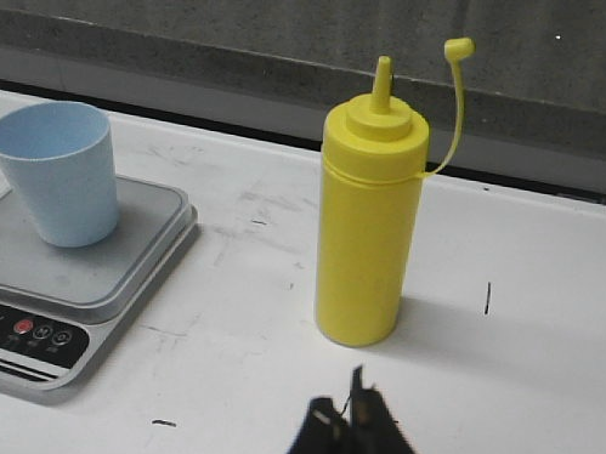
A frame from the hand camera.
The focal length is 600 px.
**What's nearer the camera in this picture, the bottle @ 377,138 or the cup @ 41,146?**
The bottle.

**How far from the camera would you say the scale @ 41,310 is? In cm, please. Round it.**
41 cm.

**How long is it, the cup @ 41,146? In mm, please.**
101 mm.

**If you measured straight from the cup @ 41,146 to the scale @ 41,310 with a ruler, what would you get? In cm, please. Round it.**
12 cm.

